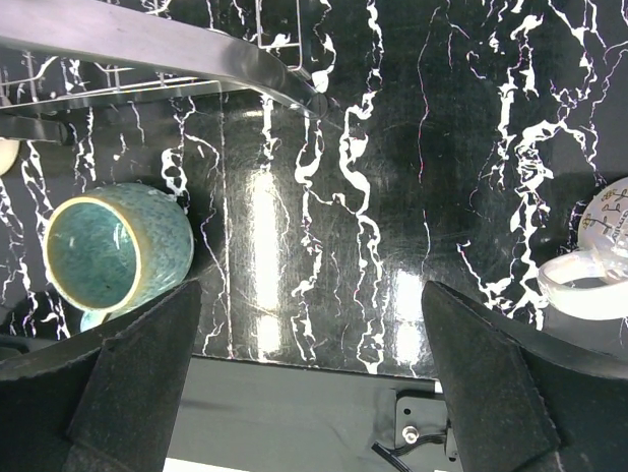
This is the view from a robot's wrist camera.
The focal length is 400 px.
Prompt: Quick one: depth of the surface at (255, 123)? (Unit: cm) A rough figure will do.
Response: approximately 35 centimeters

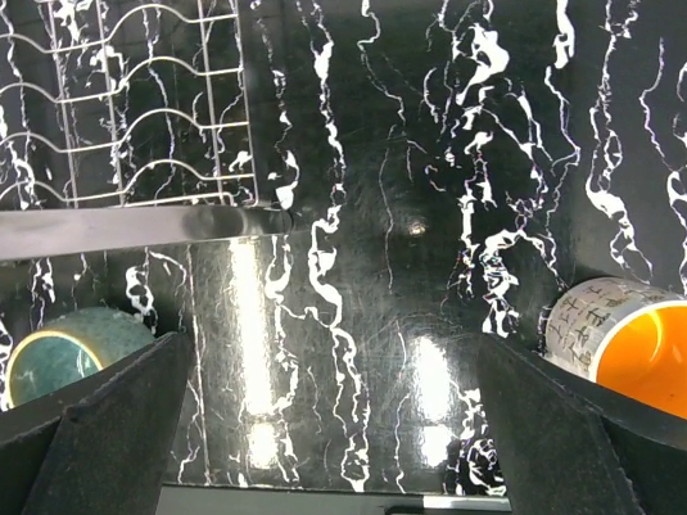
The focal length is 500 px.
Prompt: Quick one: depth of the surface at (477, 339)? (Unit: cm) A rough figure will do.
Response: approximately 40 centimeters

